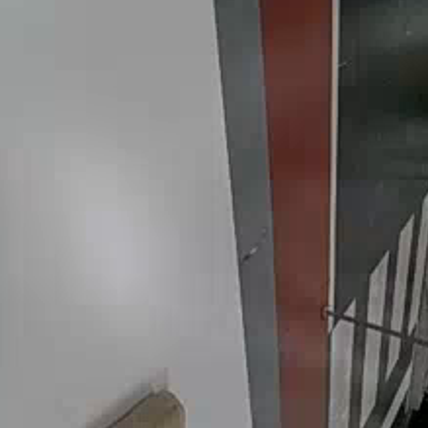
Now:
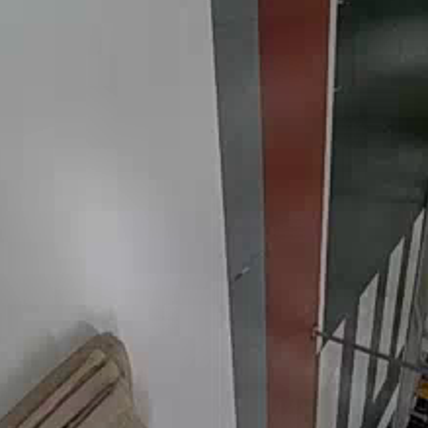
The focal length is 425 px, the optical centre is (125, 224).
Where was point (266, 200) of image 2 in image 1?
[273, 179]
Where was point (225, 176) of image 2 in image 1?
[230, 156]
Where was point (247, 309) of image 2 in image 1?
[256, 290]
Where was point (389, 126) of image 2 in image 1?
[396, 101]
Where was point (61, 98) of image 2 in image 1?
[56, 50]
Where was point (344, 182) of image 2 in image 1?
[352, 160]
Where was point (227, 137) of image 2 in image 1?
[231, 116]
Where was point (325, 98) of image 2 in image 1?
[330, 74]
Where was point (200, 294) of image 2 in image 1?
[209, 261]
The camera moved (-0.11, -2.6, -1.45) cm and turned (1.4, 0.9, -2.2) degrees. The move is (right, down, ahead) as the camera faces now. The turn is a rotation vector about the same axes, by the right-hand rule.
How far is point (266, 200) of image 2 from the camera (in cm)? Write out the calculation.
Match in image 1: (273, 179)
Lens distortion: small
With the camera's turn undone = (273, 179) rotated by (-1.4, -0.9, 2.2) degrees = (267, 195)
Disparity in y = 195 - 200 = -5 px, too small to triangulate
Depth ~ 236.3 cm
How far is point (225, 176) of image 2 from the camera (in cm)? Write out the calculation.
Match in image 1: (230, 156)
Lens distortion: small
With the camera's turn undone = (230, 156) rotated by (-1.4, -0.9, 2.2) degrees = (225, 171)
Disparity in y = 171 - 176 = -5 px, too small to triangulate
Depth ~ 201.1 cm
